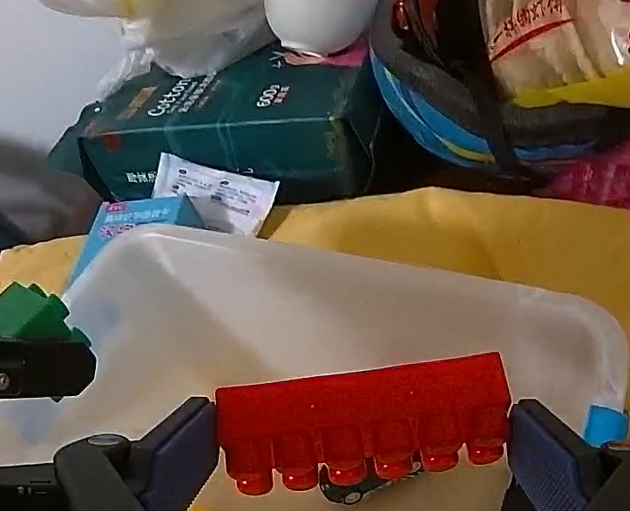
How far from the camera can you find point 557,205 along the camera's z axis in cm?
39.9

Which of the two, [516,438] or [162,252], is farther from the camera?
[162,252]

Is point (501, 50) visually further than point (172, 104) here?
No

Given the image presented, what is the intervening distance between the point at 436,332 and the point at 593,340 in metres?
0.081

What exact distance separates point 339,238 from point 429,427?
1.112 ft

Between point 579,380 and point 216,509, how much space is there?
0.237 m

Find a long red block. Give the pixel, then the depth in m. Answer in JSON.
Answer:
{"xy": [364, 408], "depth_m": 0.138}

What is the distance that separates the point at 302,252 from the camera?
31.6 cm

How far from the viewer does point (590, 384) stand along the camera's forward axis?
0.799 ft

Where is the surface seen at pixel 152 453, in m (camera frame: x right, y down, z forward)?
(-0.028, 0.033, 0.104)

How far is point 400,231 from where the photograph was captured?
454 mm

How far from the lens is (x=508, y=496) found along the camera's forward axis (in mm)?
325

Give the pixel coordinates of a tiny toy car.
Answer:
(360, 491)

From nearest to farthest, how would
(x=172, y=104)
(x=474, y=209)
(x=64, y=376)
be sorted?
(x=64, y=376) → (x=474, y=209) → (x=172, y=104)

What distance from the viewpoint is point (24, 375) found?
0.564 feet

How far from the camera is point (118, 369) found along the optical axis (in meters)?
0.364

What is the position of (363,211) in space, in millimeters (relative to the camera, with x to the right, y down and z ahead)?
(35, -33, 474)

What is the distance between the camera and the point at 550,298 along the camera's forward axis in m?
0.258

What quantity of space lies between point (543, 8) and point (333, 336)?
27.2 centimetres
